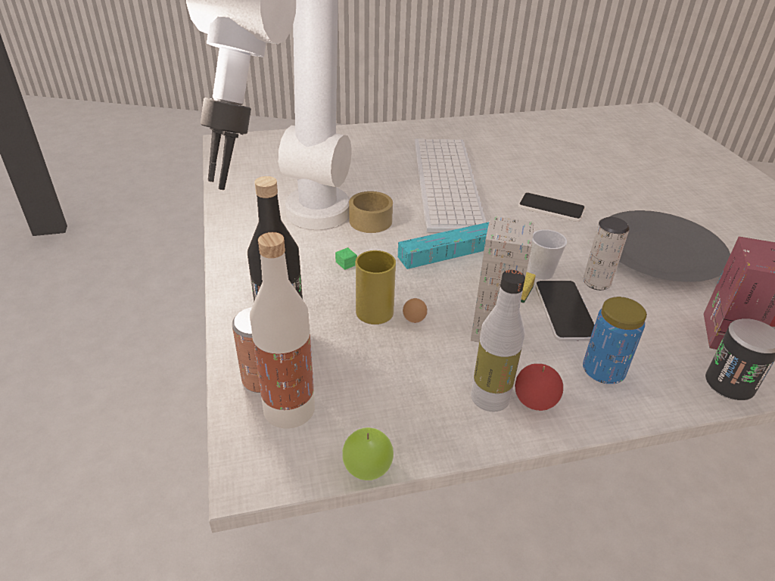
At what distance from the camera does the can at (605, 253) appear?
1.106 meters
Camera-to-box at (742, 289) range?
0.962 meters
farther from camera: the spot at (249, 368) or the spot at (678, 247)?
the spot at (678, 247)
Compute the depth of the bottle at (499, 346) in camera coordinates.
0.841 meters
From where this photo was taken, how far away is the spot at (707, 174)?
1.546 meters
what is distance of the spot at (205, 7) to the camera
0.847 meters
